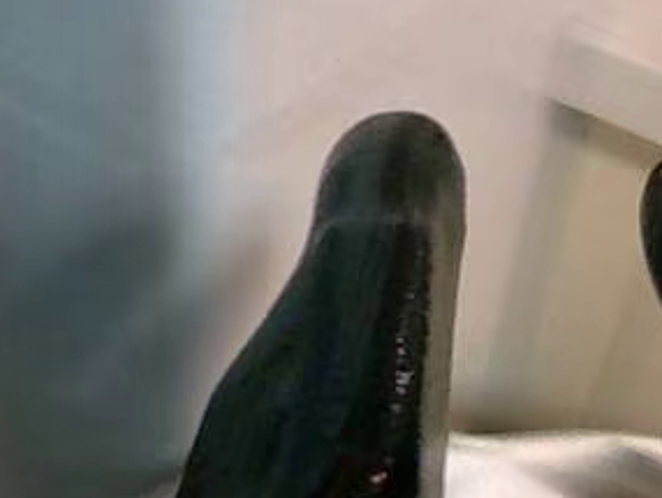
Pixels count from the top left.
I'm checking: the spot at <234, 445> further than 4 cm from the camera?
yep
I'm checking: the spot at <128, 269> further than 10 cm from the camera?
yep
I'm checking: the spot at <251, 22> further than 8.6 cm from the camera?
yep
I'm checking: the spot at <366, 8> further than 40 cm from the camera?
nope
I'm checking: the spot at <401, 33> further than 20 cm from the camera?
yep
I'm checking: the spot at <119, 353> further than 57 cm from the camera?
nope
